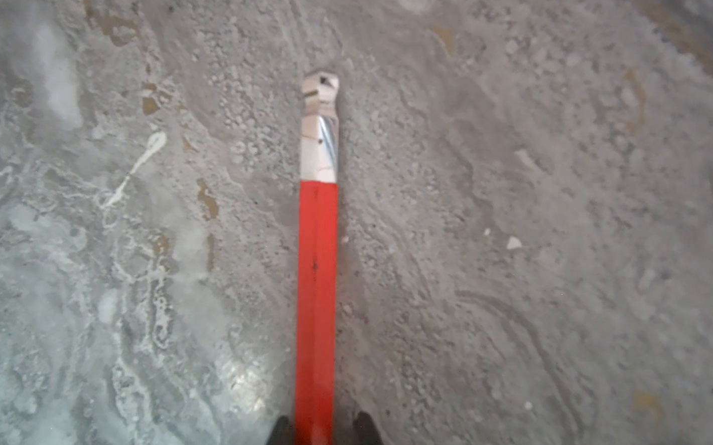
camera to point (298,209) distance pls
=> 0.098 m
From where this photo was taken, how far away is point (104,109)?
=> 0.101 m
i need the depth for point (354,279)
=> 0.097 m
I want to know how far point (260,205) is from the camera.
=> 0.099 m
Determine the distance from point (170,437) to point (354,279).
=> 0.074 m
